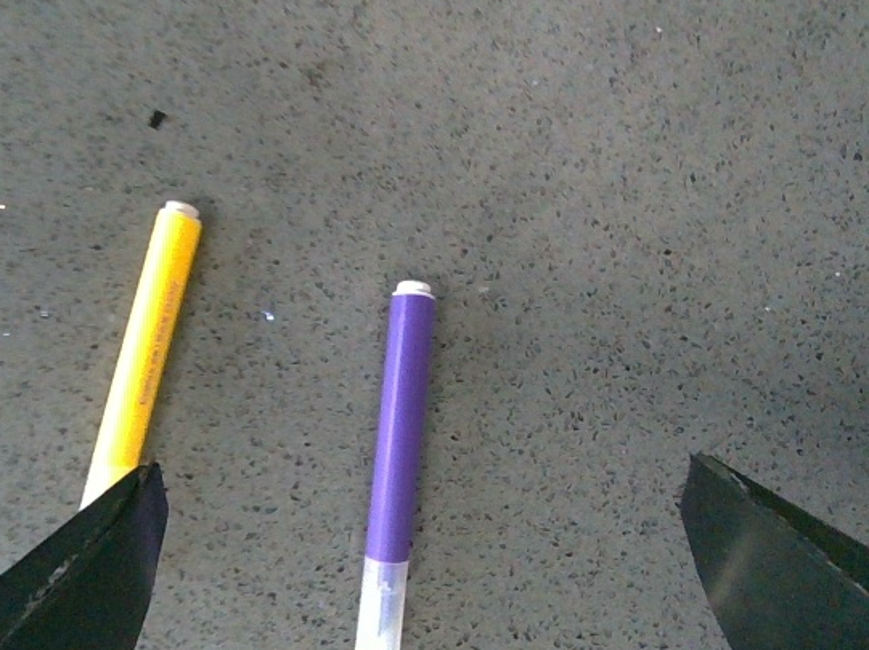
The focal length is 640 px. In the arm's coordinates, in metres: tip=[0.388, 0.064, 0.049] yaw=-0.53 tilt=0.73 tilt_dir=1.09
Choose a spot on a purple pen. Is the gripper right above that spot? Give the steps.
Purple pen: pixel (402, 437)
Spot straight below the gripper: (388, 485)
Gap right in the image ≈ 0.006 m
Gap up in the image ≈ 0.016 m
Image right, in the arm's axes = (cos(yaw), sin(yaw)) = (cos(-0.53), sin(-0.53)) = (0.863, -0.506)
Image up, in the arm's axes = (-sin(yaw), cos(yaw)) = (0.506, 0.863)
Move = gap right · image right + gap up · image up = 0.006 · (0.863, -0.506) + 0.016 · (0.506, 0.863) = (0.013, 0.011) m
Goal = tip + move = (0.388, 0.064) + (0.013, 0.011) = (0.401, 0.075) m
Length of the move = √(0.013² + 0.011²) = 0.017 m
Lined up (within 0.02 m)? 0.017 < 0.02, so yes
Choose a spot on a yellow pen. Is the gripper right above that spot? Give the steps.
Yellow pen: pixel (148, 342)
Spot straight below the gripper: (388, 485)
Gap right in the image ≈ -0.085 m
Gap up in the image ≈ 0.048 m
Image right, in the arm's axes = (cos(yaw), sin(yaw)) = (cos(-0.53), sin(-0.53)) = (0.863, -0.506)
Image up, in the arm's axes = (-sin(yaw), cos(yaw)) = (0.506, 0.863)
Move = gap right · image right + gap up · image up = -0.085 · (0.863, -0.506) + 0.048 · (0.506, 0.863) = (-0.049, 0.084) m
Goal = tip + move = (0.388, 0.064) + (-0.049, 0.084) = (0.339, 0.148) m
Length of the move = √((-0.049)² + 0.084²) = 0.097 m
Lined up (within 0.02 m)? 0.097 ≥ 0.02, so no
